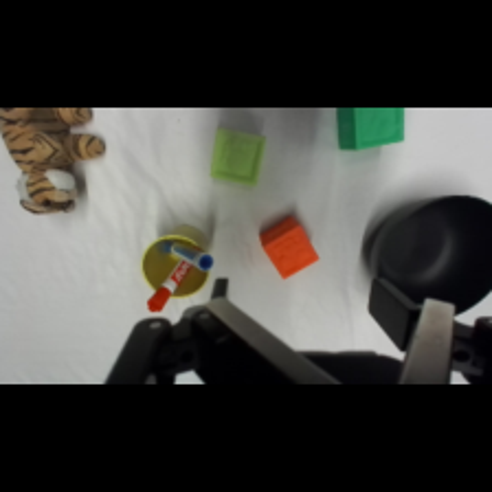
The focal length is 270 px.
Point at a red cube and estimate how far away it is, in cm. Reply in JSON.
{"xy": [288, 244], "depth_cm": 34.4}
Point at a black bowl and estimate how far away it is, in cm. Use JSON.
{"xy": [433, 255], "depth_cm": 40.5}
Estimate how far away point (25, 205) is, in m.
0.300
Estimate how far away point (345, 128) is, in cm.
31.9
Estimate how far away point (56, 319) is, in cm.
41.8
